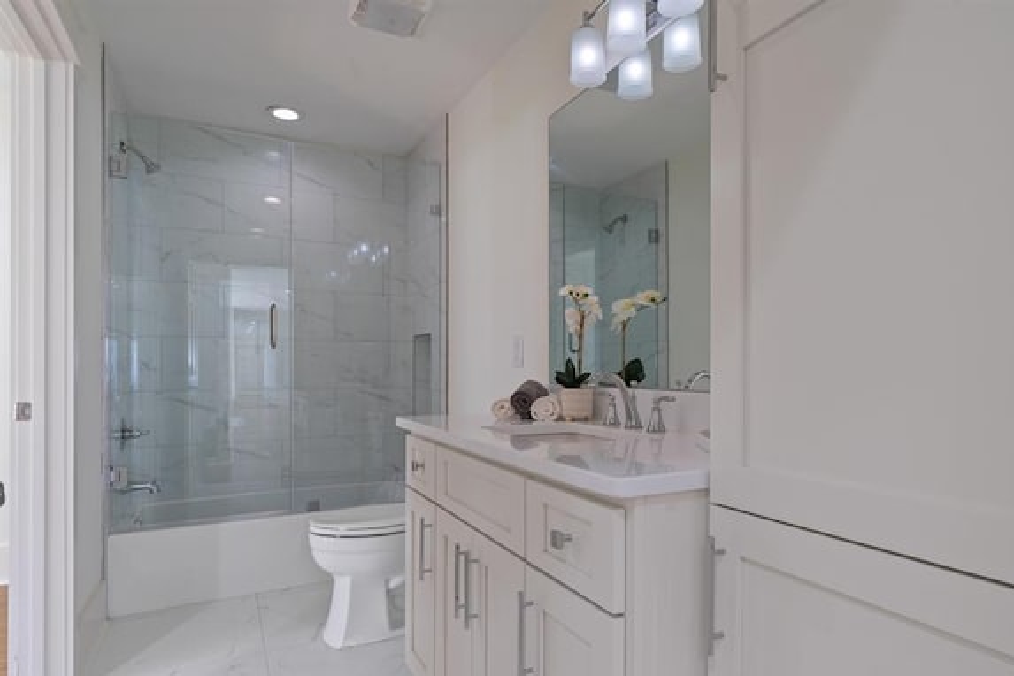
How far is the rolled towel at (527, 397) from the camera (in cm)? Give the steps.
Endpoints: (539, 382), (516, 416)
Physical size ~ 13.1 cm
Size in the image = sqrt((539 - 516)**2 + (416 - 382)**2) = 41 px
Focal length ~ 630 px
Distance = focal length * physical size / size in the image = 630 * 13.1 / 41 = 201.3 cm
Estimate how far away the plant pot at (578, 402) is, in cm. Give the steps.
Endpoints: (558, 401), (594, 401)
Physical size ~ 11.4 cm
Size in the image = 594 - 558 = 36 px
Distance = focal length * physical size / size in the image = 630 * 11.4 / 36 = 199.5 cm
